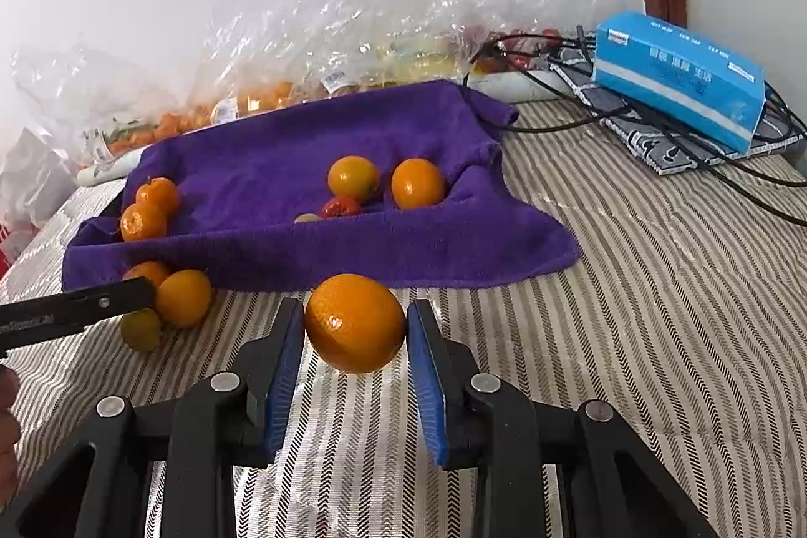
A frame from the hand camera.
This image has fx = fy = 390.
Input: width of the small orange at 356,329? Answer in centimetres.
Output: 3.1 cm
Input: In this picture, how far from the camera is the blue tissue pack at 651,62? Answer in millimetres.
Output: 215 mm
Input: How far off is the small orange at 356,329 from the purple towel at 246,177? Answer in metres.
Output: 0.274 m
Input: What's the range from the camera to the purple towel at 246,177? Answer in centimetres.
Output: 35.0 cm
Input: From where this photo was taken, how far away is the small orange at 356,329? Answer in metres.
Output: 0.105 m
